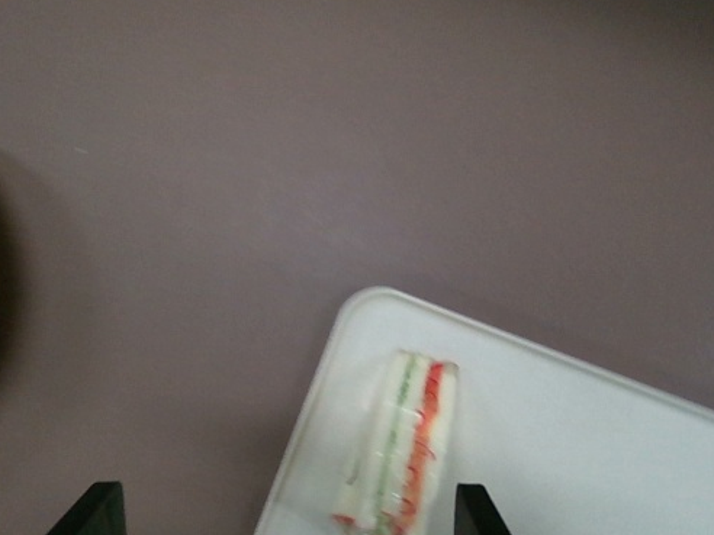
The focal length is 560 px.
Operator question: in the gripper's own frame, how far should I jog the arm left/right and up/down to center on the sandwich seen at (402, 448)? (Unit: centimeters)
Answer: Right: 5.6 centimeters and down: 7.0 centimeters.
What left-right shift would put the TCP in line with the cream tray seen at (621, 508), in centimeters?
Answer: Right: 22.6 centimeters.
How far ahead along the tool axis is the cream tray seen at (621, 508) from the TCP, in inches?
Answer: 9.2 inches.
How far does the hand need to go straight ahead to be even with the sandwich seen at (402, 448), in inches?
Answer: 7.5 inches.
